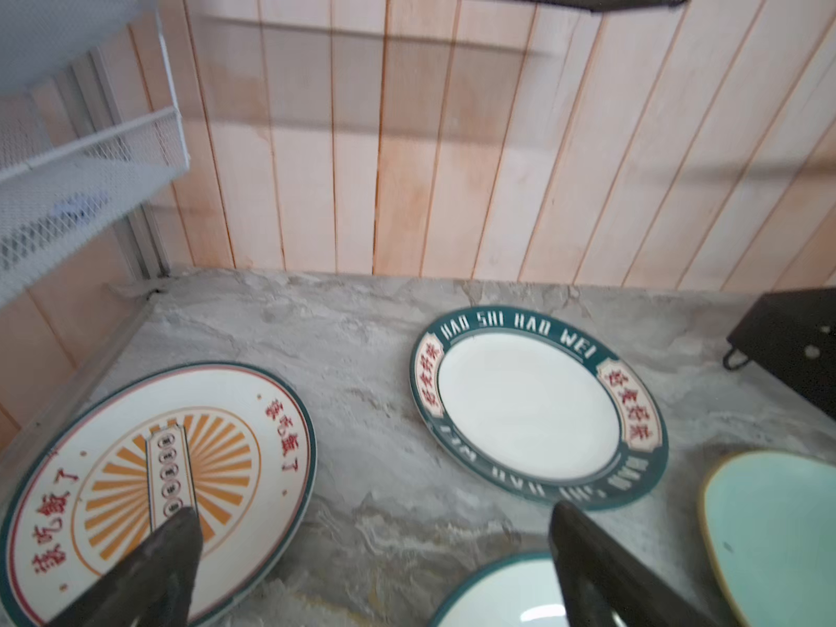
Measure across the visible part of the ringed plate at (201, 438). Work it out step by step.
Real size ≈ 17.7 cm
Edge pixels: (15, 496), (310, 490)
Size in pixels = √((310 - 15)² + (496 - 490)²) = 295 px
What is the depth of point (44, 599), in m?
0.18
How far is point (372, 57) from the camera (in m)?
0.35
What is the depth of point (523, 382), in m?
0.32
